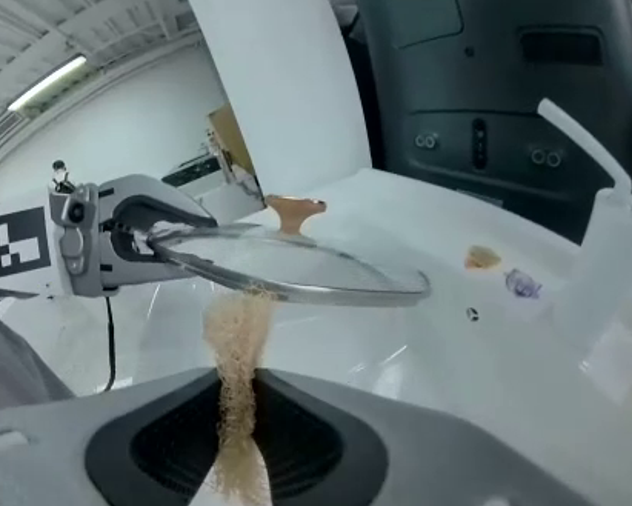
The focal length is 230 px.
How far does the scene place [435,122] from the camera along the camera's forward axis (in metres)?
0.43

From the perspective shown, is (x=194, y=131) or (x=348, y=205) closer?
(x=348, y=205)

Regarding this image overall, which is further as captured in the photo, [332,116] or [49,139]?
[49,139]

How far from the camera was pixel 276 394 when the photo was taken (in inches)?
3.24

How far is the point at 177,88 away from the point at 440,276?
3.98 meters

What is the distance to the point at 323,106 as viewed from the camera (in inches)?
17.79

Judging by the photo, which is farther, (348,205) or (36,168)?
(36,168)

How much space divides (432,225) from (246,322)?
305 mm

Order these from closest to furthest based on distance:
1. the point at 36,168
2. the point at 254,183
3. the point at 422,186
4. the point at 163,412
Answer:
1. the point at 163,412
2. the point at 422,186
3. the point at 254,183
4. the point at 36,168

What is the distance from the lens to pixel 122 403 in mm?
50

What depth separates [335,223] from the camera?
448mm

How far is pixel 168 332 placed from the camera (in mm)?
250

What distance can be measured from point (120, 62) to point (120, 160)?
5.070 ft

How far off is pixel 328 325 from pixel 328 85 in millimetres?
459

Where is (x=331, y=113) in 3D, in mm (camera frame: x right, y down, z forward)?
(46, -295, 464)

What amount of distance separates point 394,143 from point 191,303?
0.56 m

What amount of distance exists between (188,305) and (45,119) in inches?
178.84

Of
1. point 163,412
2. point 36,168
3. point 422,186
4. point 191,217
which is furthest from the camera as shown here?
point 36,168

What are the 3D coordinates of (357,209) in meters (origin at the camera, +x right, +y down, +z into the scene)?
(0.075, -0.076, 0.424)

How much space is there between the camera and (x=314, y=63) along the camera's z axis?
404 millimetres

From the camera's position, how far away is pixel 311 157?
1.613ft

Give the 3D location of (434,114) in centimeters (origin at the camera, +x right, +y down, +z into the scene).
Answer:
(24.6, -26.3, 42.2)

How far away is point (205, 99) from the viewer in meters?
2.84
